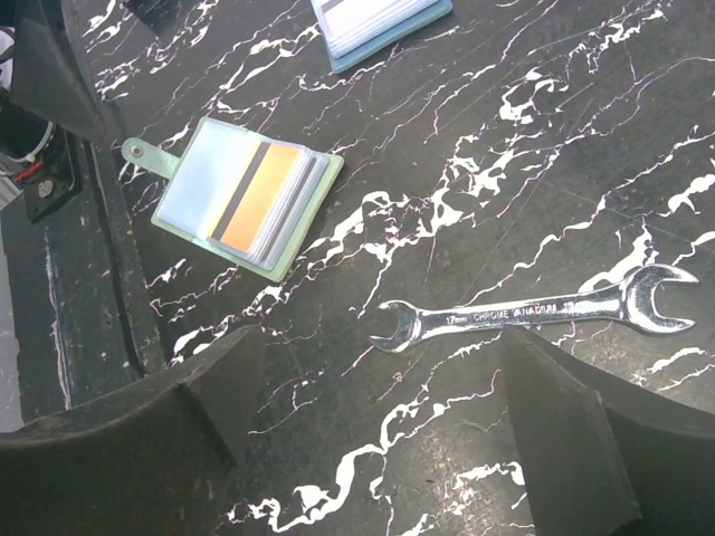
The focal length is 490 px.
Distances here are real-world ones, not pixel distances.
Q1. What is the direct line distance between the point at <689, 173> and the point at <19, 457>?
A1. 0.310 metres

Q2. At what distance from the camera does the point at <536, 321> appear?
A2. 0.269 metres

Q3. Not the pixel distance, the real one: how far is the point at <441, 132> from the point at <133, 335>?
A3. 0.297 metres

